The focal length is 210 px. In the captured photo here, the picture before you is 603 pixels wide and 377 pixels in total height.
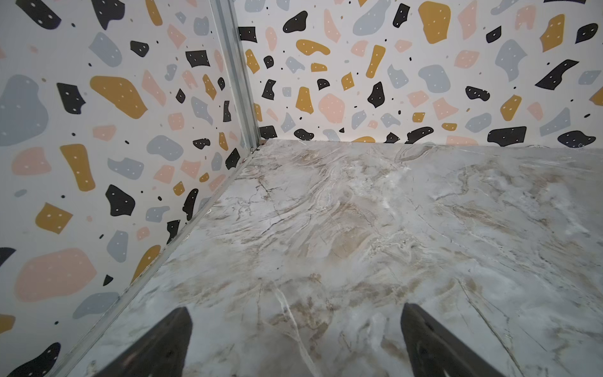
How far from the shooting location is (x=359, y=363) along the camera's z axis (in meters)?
0.165

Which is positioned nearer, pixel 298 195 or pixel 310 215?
pixel 310 215

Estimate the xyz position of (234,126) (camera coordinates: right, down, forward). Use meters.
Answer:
(-0.157, -0.133, 0.500)

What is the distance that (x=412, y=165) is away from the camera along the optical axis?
37.6cm

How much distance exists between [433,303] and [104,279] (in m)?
0.382

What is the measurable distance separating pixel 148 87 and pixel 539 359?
1.626ft

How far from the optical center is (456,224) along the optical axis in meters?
0.265

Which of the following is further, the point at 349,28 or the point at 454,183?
the point at 349,28

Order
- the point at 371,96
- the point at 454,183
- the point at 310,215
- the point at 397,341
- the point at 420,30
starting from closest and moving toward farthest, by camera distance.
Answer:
the point at 397,341 < the point at 310,215 < the point at 454,183 < the point at 420,30 < the point at 371,96

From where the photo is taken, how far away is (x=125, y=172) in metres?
0.285

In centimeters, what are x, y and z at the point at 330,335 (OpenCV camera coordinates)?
(2.5, 12.0, 18.2)

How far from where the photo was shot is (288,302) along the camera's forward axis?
0.207 m

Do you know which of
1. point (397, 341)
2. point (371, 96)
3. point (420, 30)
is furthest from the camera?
point (371, 96)

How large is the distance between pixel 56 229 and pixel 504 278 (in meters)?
0.461

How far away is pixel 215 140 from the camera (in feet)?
1.456

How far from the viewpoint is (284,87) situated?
48.2 centimetres

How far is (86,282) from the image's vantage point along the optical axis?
24.6 centimetres

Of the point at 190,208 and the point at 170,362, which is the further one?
the point at 190,208

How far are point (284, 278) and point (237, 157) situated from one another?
1.182 feet

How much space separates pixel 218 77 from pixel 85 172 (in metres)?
0.286

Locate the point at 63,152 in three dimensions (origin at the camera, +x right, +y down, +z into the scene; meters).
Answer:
(-0.255, -0.036, 0.225)

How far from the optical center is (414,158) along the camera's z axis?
39.3 cm

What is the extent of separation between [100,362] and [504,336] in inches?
13.68
